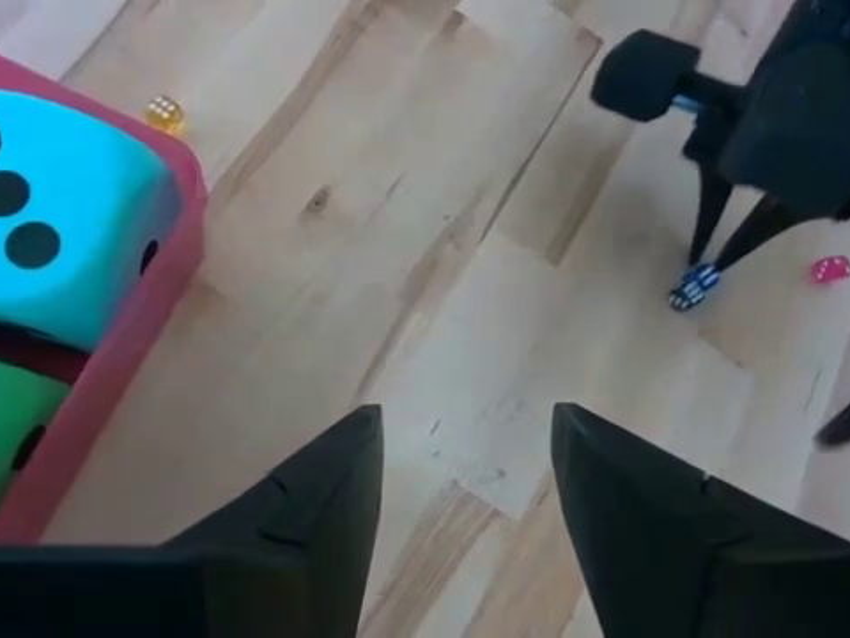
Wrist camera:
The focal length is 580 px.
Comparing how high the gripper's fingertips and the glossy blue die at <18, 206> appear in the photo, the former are lower.
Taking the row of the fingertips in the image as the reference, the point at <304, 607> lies below it.
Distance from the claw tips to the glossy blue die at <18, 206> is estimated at 7.0 inches.
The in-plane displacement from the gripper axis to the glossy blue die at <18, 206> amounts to 5.8 inches left and 1.1 inches up.
